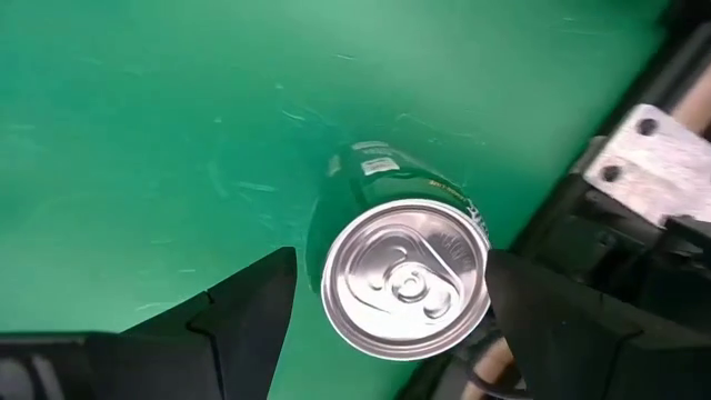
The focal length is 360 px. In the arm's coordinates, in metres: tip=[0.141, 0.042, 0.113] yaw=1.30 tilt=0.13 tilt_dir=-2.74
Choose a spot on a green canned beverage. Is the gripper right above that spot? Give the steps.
Green canned beverage: pixel (406, 277)
Spot straight below the gripper: (394, 258)
Offset right in the image ≈ 0.004 m
Offset up in the image ≈ -0.006 m
Image right, in the arm's axes = (cos(yaw), sin(yaw)) = (cos(1.30), sin(1.30)) = (0.267, 0.964)
Image up, in the arm's axes = (-sin(yaw), cos(yaw)) = (-0.964, 0.267)
Move = offset right * image right + offset up * image up = 0.004 * (0.267, 0.964) + (-0.006) * (-0.964, 0.267) = (0.007, 0.002) m
Goal = tip + move = (0.141, 0.042) + (0.007, 0.002) = (0.148, 0.044) m
Length of the move = sqrt(0.007^2 + 0.002^2) = 0.007 m
Lined up (within 0.02 m)? 0.007 < 0.02, so yes
